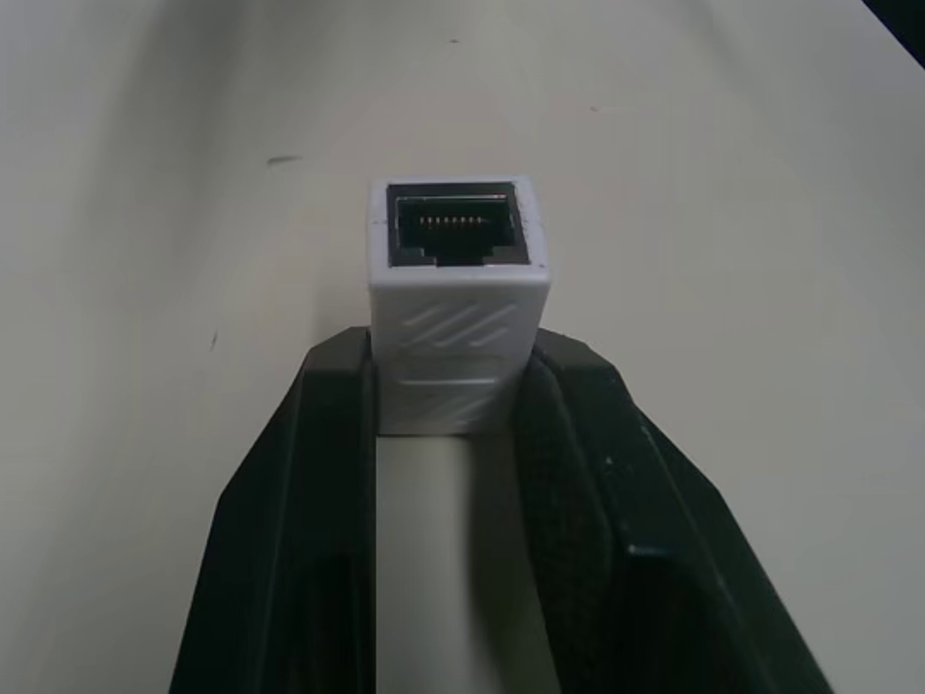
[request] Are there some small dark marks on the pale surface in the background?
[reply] Yes, the pale surface has a few small dark marks on it.
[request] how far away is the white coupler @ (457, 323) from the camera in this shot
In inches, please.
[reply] 3.2
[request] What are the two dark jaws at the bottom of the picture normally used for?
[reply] Gripping and holding objects
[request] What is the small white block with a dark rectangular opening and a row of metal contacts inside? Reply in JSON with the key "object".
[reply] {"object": "Ethernet coupler"}
